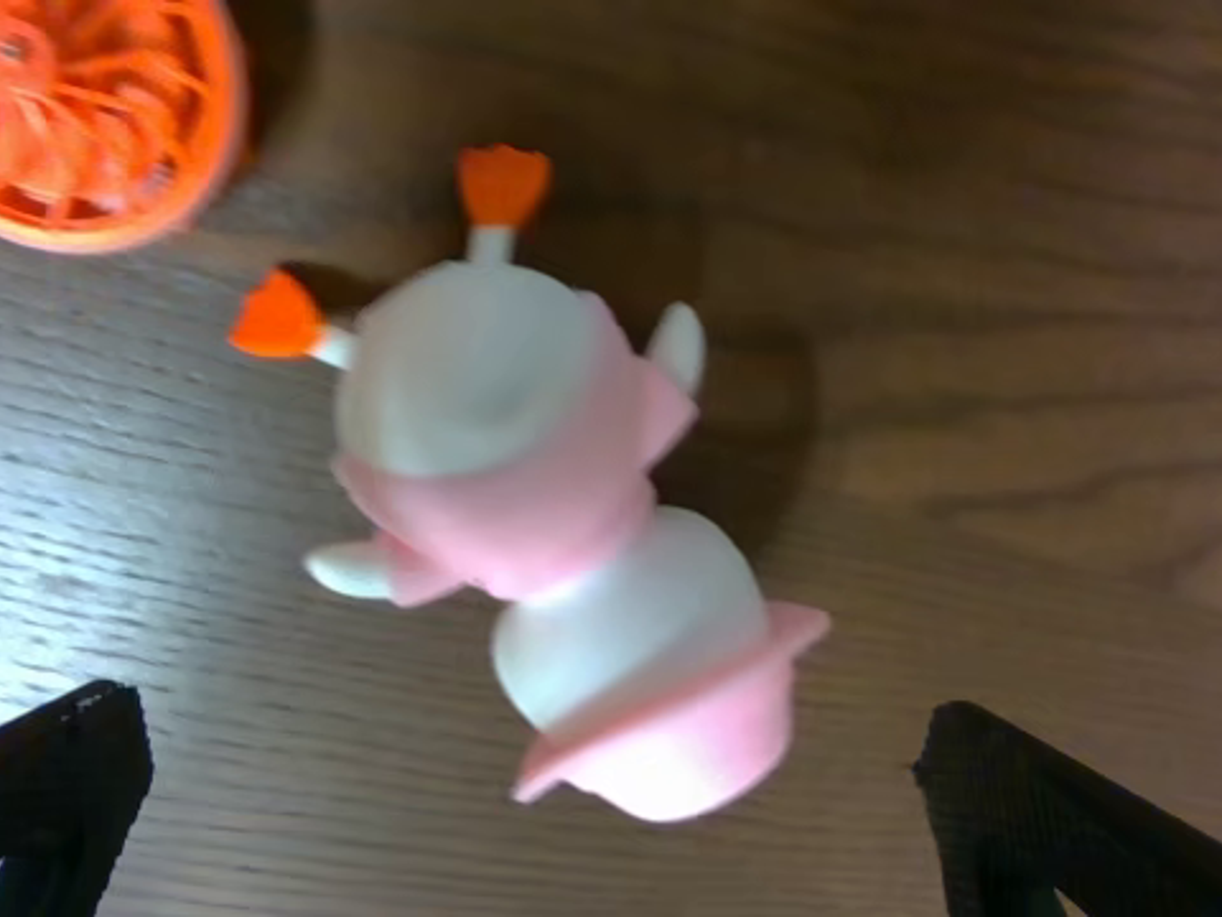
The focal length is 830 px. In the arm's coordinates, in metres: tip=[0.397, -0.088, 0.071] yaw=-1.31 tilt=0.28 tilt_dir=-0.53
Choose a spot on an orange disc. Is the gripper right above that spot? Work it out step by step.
Orange disc: pixel (57, 103)
Going straight down, the gripper lands at: (474, 603)
Offset right in the picture ≈ -0.058 m
Offset up in the picture ≈ 0.078 m
Picture right, in the arm's axes = (cos(yaw), sin(yaw)) = (cos(-1.31), sin(-1.31)) = (0.258, -0.966)
Picture up, in the arm's axes = (-sin(yaw), cos(yaw)) = (0.966, 0.258)
Move = offset right · picture right + offset up · picture up = -0.058 · (0.258, -0.966) + 0.078 · (0.966, 0.258) = (0.060, 0.076) m
Target = tip + move = (0.397, -0.088) + (0.060, 0.076) = (0.457, -0.012) m
Length of the move = √(0.060² + 0.076²) = 0.097 m
Lined up (within 0.02 m)? 0.097 ≥ 0.02, so no
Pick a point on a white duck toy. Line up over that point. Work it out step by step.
White duck toy: pixel (510, 419)
Going straight down, the gripper lands at: (474, 603)
Offset right in the picture ≈ 0.005 m
Offset up in the picture ≈ 0.033 m
Picture right, in the arm's axes = (cos(yaw), sin(yaw)) = (cos(-1.31), sin(-1.31)) = (0.258, -0.966)
Picture up, in the arm's axes = (-sin(yaw), cos(yaw)) = (0.966, 0.258)
Move = offset right · picture right + offset up · picture up = 0.005 · (0.258, -0.966) + 0.033 · (0.966, 0.258) = (0.033, 0.004) m
Target = tip + move = (0.397, -0.088) + (0.033, 0.004) = (0.430, -0.084) m
Length of the move = √(0.033² + 0.004²) = 0.033 m
Lined up before moving (within 0.02 m)? 0.033 ≥ 0.02, so no
